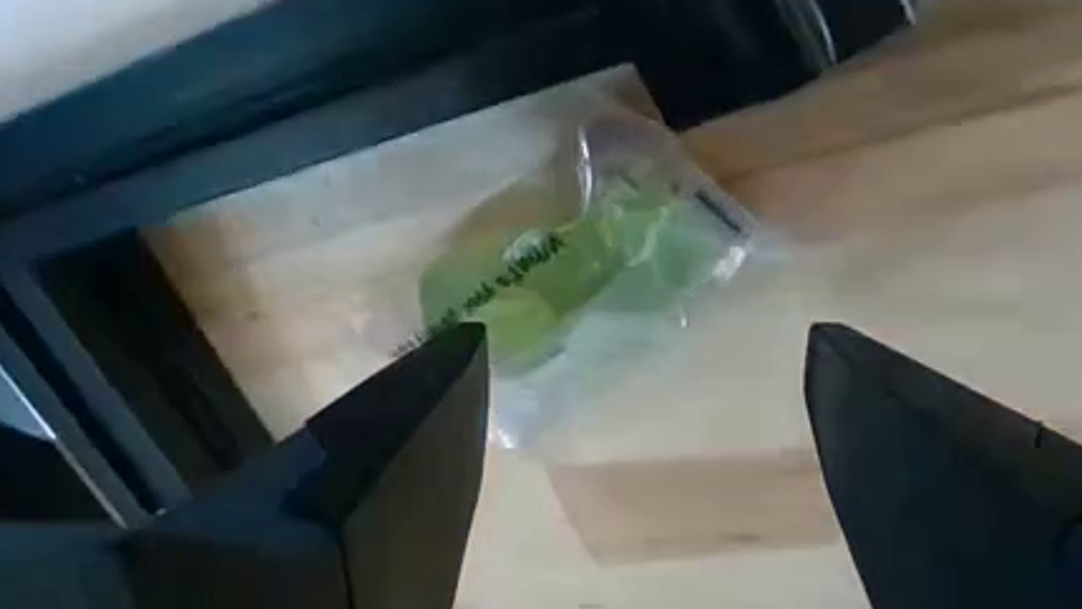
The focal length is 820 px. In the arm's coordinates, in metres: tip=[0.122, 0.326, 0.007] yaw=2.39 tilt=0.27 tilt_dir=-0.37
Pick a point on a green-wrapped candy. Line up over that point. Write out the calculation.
Green-wrapped candy: pixel (580, 268)
Going straight down, the gripper lands at: (674, 316)
Error right in the picture ≈ -0.013 m
Error up in the picture ≈ 0.008 m
Picture right, in the arm's axes = (cos(yaw), sin(yaw)) = (cos(2.39), sin(2.39)) = (-0.731, 0.683)
Picture up, in the arm's axes = (-sin(yaw), cos(yaw)) = (-0.683, -0.731)
Move = error right × picture right + error up × picture up = -0.013 × (-0.731, 0.683) + 0.008 × (-0.683, -0.731) = (0.004, -0.015) m
Target = tip + move = (0.122, 0.326) + (0.004, -0.015) = (0.126, 0.311) m
Length of the move = √(0.004² + (-0.015)²) = 0.016 m
Lined up already (within 0.02 m)? 0.016 < 0.02, so yes
